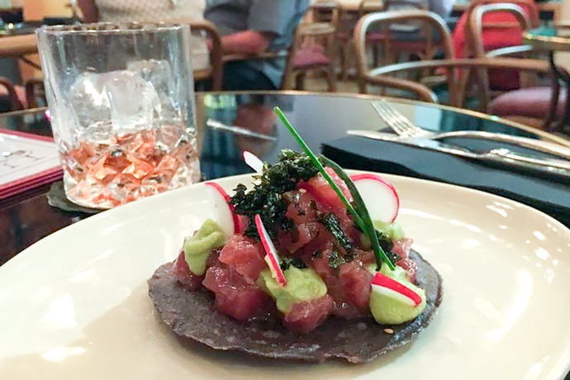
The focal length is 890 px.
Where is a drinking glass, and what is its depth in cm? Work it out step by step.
Location: (121, 109)
Edge pixels: (102, 23), (137, 198)
Size in pixels = sqrt((137 - 102)**2 + (198 - 23)**2) = 178 px
Physical size ~ 10.1 cm
Distance = focal length * physical size / size in pixels = 890 * 10.1 / 178 = 50.5 cm
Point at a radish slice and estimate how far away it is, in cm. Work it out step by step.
Location: (270, 253)
Edge pixels: (255, 214), (282, 286)
Size in pixels = sqrt((282 - 255)**2 + (286 - 214)**2) = 77 px
Physical size ~ 3.1 cm
Distance = focal length * physical size / size in pixels = 890 * 3.1 / 77 = 35.8 cm
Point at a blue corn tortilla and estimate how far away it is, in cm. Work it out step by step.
Location: (274, 335)
Edge pixels: (163, 320), (423, 328)
Size in pixels = sqrt((423 - 163)**2 + (328 - 320)**2) = 260 px
Physical size ~ 10.3 cm
Distance = focal length * physical size / size in pixels = 890 * 10.3 / 260 = 35.3 cm
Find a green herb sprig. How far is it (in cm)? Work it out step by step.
Location: (358, 199)
Edge pixels: (277, 106), (394, 267)
Size in pixels = sqrt((394 - 277)**2 + (267 - 106)**2) = 199 px
Physical size ~ 8.2 cm
Distance = focal length * physical size / size in pixels = 890 * 8.2 / 199 = 36.7 cm
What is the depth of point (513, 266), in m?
0.395
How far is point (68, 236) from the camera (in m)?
0.411
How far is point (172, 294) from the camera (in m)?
0.376
